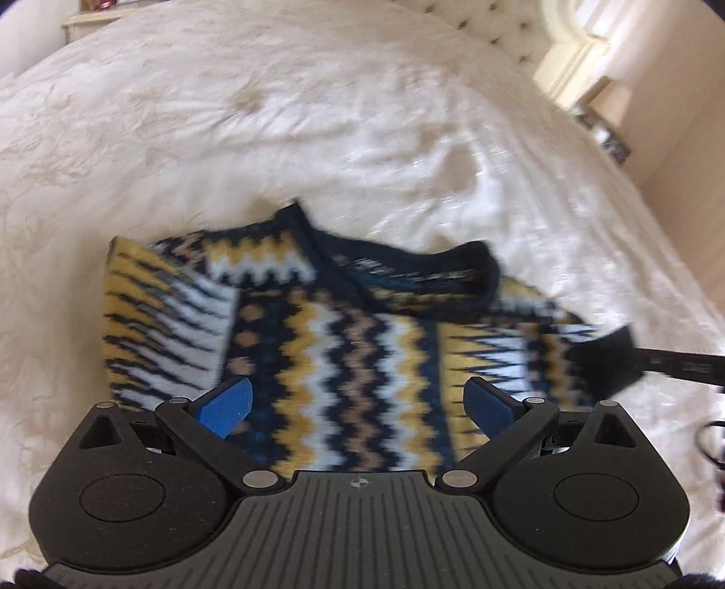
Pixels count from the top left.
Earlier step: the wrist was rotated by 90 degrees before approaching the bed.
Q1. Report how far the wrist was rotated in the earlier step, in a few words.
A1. 90 degrees

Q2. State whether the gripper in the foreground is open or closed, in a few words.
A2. It is open.

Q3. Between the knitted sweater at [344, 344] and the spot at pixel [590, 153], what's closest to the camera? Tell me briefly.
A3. The knitted sweater at [344, 344], I think.

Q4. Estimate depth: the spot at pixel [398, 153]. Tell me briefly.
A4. Roughly 378 millimeters.

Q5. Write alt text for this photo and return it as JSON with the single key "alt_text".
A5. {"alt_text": "Folded navy, yellow and white zigzag-patterned garment on a cream bedspread, seen from behind a black gripper"}

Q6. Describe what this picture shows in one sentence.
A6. A zigzag-patterned garment in navy, yellow and white lies folded on a cream bedspread, with a gripper with blue-padded fingers in the foreground.

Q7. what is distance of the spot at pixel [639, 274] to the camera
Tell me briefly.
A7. 442 millimeters or so.

